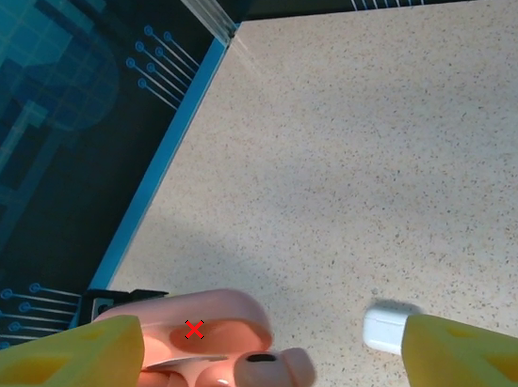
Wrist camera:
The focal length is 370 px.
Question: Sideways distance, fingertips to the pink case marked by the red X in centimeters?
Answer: Left: 2.1cm

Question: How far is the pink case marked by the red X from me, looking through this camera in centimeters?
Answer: 10.1cm

